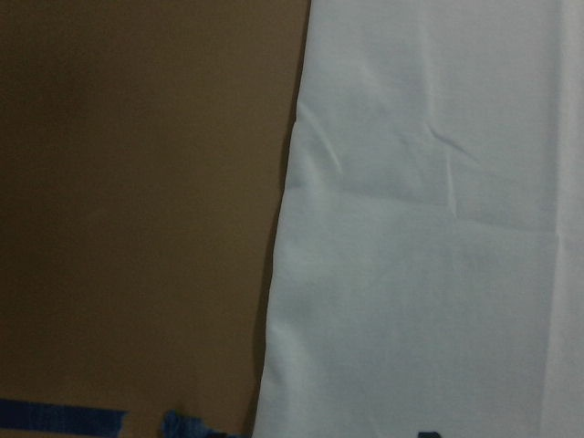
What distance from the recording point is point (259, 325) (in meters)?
0.176

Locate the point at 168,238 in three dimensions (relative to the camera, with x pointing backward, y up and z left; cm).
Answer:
(-17.2, -0.7, 5.0)

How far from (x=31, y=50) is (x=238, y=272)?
0.123 m

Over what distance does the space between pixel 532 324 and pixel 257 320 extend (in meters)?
0.132

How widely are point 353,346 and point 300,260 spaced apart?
0.142 ft

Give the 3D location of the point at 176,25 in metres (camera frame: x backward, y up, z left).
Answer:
(-0.185, 0.086, 0.051)

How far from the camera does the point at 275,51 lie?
0.193m

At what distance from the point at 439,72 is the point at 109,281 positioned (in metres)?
0.179

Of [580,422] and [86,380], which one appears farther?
[580,422]

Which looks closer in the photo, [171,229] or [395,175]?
[171,229]

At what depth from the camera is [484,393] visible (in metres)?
0.193

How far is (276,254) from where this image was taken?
181 millimetres

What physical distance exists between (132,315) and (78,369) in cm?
2.7

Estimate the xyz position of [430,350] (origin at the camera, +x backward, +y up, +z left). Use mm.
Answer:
(-190, -58, -62)

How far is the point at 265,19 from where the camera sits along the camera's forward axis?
194mm

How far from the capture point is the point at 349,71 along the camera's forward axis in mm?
198

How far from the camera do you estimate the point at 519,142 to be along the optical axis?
0.701 ft

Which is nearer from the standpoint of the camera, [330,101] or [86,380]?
[86,380]

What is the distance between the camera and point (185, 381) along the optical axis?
16.7cm

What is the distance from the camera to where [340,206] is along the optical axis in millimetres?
189

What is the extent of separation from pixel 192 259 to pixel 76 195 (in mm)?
52
